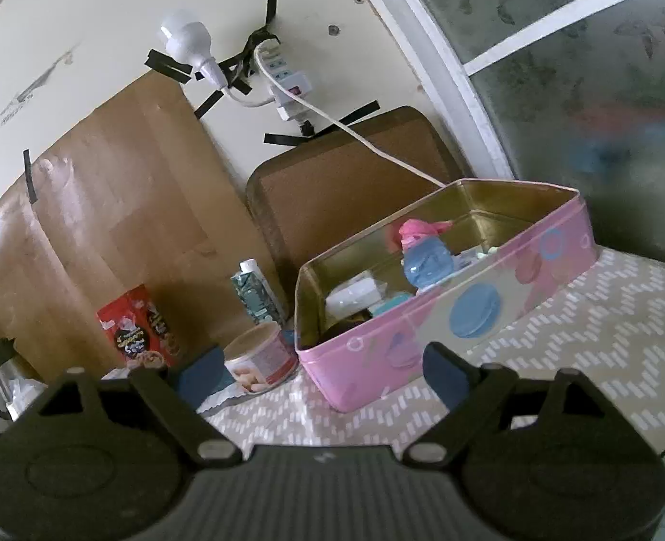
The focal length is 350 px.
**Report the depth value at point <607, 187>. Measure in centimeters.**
36.5

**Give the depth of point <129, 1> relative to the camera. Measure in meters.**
0.480

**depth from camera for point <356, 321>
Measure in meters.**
0.375

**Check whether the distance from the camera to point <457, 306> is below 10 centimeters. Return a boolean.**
False

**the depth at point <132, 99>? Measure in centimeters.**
52.9

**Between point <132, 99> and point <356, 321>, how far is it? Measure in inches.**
22.1

